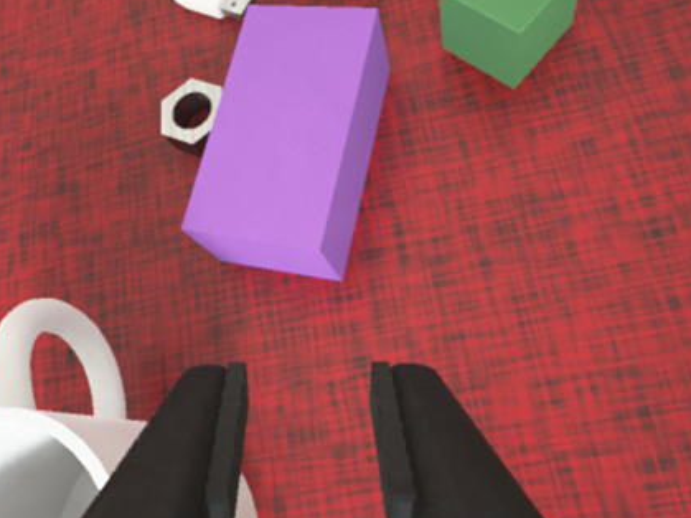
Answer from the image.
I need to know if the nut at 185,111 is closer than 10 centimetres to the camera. No
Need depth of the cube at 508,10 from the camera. 19.8 centimetres
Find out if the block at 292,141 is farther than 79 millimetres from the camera Yes
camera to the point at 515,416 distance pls 19.2 centimetres
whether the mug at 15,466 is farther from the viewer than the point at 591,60 No
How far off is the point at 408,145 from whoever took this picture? 22.7 centimetres
